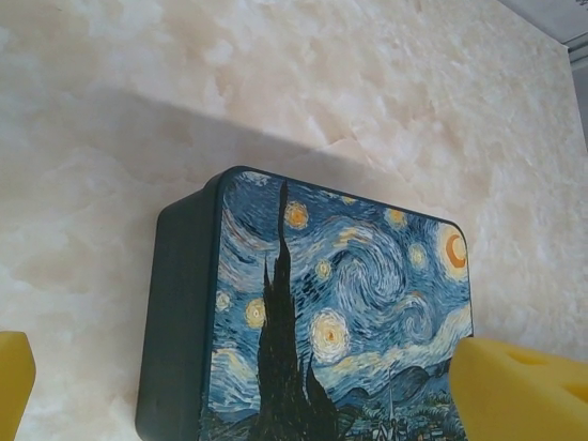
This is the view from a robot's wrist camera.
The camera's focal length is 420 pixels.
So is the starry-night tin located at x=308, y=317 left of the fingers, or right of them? Right.
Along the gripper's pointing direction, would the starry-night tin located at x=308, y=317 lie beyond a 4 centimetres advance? Yes.
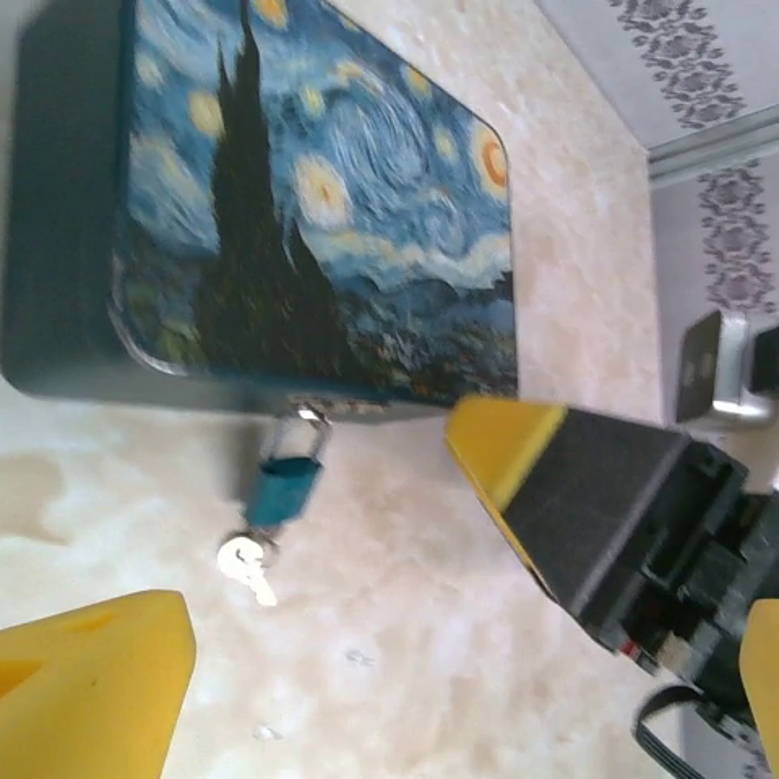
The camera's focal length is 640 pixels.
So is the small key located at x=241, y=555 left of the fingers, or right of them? Left.
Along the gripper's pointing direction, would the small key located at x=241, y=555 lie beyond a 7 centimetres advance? Yes.
